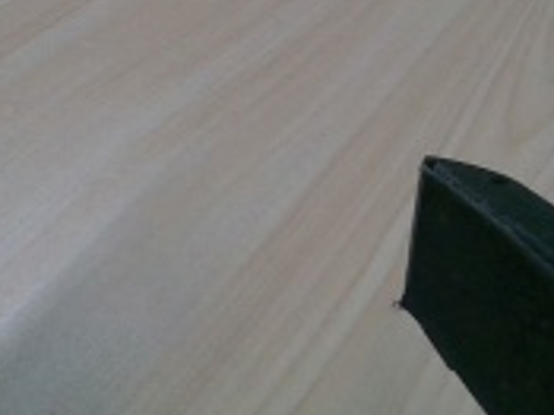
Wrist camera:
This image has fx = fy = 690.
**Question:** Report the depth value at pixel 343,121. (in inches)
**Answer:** 8.1 in

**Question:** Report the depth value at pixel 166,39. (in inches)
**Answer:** 7.7 in

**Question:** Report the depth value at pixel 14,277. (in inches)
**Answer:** 5.6 in

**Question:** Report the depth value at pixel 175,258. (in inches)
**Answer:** 6.3 in

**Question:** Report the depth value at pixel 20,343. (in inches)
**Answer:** 5.3 in

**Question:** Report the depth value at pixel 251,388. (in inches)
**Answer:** 6.0 in

